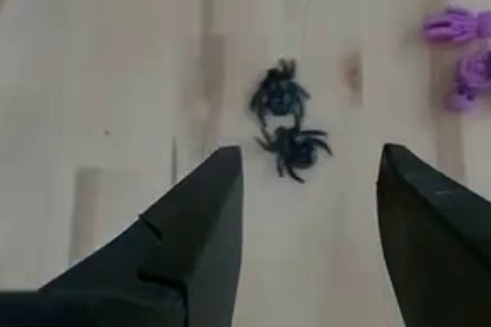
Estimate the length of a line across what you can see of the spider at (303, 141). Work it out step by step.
True size ≈ 2.2 cm
Edge pixels: (278, 157), (320, 131)
Size in the image = √((320 − 278)² + (157 − 131)²) = 49 px
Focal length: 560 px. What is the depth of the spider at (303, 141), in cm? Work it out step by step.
Depth = focal length × true size ÷ size in the image = 560 × 2.2 ÷ 49 = 25.1 cm
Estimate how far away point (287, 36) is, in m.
0.266
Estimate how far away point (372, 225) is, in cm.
23.9
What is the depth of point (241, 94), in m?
0.258
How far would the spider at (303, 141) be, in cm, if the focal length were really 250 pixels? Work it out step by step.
Depth = focal length × true size ÷ size in the image = 250 × 2.2 ÷ 49 = 11.2 cm
